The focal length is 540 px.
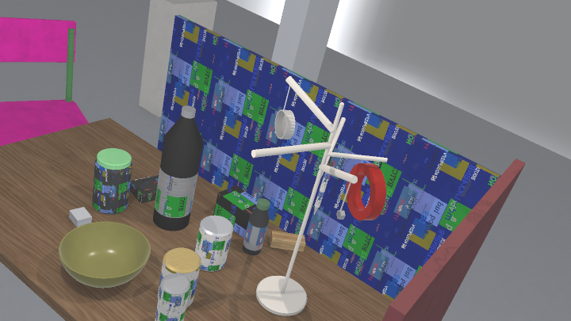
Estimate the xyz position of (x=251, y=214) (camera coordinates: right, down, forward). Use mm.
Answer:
(-81, 128, 1270)

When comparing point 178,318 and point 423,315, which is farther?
point 178,318

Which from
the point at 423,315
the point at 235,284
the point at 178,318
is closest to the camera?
the point at 423,315

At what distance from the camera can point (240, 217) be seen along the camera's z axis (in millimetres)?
1339

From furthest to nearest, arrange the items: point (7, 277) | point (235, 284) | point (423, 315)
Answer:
point (7, 277) > point (235, 284) > point (423, 315)

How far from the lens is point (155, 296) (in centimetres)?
112.2

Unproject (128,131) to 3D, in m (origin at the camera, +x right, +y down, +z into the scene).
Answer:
(-0.479, -0.087, 1.668)

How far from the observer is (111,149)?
1296mm

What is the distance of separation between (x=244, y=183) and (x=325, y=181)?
61.2 cm

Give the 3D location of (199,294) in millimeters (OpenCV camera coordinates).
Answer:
(-184, 288, 1154)

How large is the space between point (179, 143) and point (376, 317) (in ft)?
1.95

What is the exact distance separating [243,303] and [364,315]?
281 mm

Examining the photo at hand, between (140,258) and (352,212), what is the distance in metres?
0.47

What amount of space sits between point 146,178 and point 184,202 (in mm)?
203

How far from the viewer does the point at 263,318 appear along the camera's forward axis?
1.14 metres

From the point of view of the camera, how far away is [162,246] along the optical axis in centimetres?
125.8

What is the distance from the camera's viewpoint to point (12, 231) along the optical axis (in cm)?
119.2

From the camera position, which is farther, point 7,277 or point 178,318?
point 7,277

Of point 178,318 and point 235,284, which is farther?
point 235,284

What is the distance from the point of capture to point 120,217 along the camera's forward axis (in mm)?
1313

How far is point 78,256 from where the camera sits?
1.15 m

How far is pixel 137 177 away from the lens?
4.834 feet

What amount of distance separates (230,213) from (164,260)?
1.042ft
